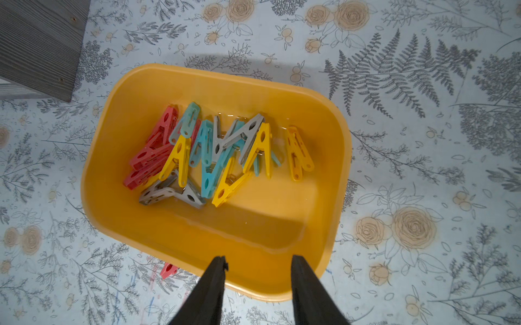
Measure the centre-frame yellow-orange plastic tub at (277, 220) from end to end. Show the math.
Real size ≈ 24.5 cm
Endpoints: (91, 144), (341, 209)
Apparent size = √((341 - 91)² + (209 - 144)²) = 258 px
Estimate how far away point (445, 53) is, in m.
0.201
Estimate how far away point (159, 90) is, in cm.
22.1
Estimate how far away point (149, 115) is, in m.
0.238
